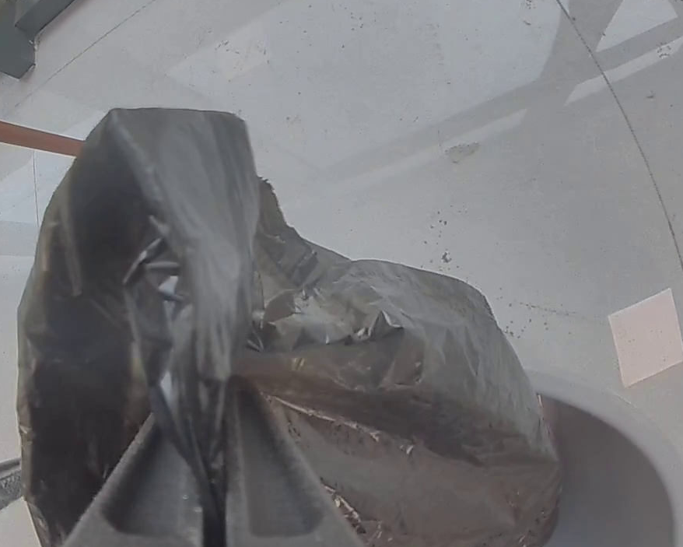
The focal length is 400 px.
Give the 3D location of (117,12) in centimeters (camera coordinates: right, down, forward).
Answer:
(-34.7, -41.5, 49.1)

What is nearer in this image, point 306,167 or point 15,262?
point 306,167

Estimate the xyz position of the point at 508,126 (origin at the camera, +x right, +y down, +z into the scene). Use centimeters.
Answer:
(16.6, -13.1, 37.5)

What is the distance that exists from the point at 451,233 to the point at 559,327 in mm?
133

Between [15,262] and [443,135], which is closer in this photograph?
[443,135]

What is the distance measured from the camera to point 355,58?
0.406 metres

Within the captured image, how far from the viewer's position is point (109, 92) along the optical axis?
0.499 metres

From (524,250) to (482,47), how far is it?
201 millimetres

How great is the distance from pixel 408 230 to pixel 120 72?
47.4cm

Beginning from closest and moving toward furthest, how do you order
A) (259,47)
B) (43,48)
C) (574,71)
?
(574,71), (259,47), (43,48)

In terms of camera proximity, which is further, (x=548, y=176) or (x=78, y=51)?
(x=78, y=51)

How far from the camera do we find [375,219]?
41.3cm

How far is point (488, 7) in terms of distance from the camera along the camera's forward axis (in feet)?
1.205

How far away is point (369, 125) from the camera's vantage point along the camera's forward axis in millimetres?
408

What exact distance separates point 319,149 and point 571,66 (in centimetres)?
27.1

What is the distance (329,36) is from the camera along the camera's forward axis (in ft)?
1.351

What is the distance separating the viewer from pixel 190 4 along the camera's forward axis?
455 millimetres

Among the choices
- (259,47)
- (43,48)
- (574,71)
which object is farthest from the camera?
(43,48)

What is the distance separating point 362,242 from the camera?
417 mm

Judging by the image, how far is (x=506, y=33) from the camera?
366 mm

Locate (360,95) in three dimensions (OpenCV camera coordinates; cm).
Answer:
(2.7, -18.4, 40.8)

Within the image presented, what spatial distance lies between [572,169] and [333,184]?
9.24 inches

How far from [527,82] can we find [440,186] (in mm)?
133
